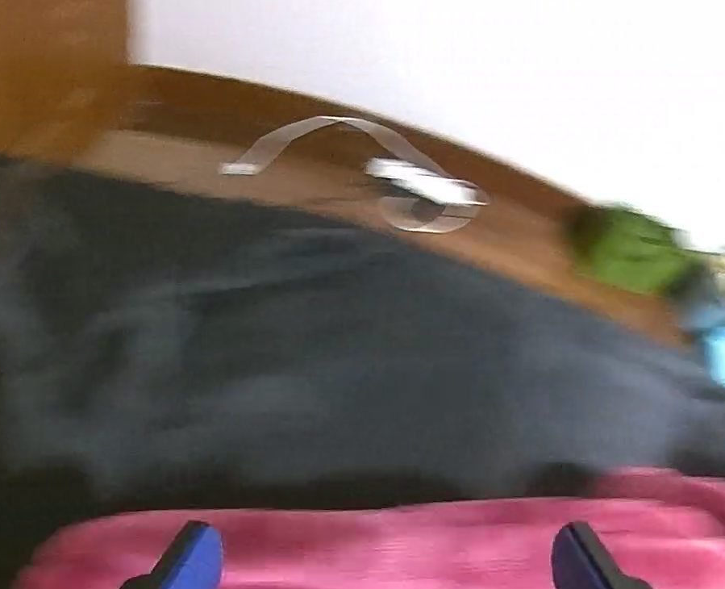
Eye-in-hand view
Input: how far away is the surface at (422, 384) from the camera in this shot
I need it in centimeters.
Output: 28.8 centimeters
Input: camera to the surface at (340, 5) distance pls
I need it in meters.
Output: 1.251 meters
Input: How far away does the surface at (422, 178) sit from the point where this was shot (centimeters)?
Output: 154.4 centimeters
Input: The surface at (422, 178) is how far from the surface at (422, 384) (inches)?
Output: 52.5 inches
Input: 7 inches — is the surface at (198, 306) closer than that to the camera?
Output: No
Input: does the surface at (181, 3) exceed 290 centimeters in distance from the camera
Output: No
